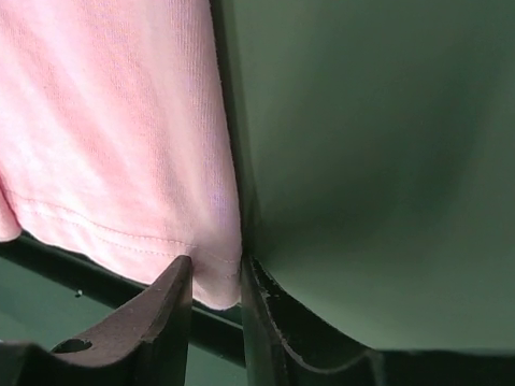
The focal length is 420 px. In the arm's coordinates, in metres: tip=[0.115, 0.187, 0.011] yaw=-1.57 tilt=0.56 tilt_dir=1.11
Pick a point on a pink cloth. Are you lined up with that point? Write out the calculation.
Pink cloth: pixel (53, 110)
Going straight down, the gripper lands at: (216, 261)
Error right in the image ≈ -0.064 m
Error up in the image ≈ 0.044 m
Image right, in the arm's axes = (cos(yaw), sin(yaw)) = (cos(-1.57), sin(-1.57)) = (0.001, -1.000)
Image up, in the arm's axes = (-sin(yaw), cos(yaw)) = (1.000, 0.001)
Move = error right × image right + error up × image up = -0.064 × (0.001, -1.000) + 0.044 × (1.000, 0.001) = (0.044, 0.064) m
Goal = tip + move = (0.115, 0.187) + (0.044, 0.064) = (0.159, 0.251) m
Distance to move = √(0.044² + 0.064²) = 0.078 m
Lined up (within 0.02 m)? 0.078 ≥ 0.02, so no
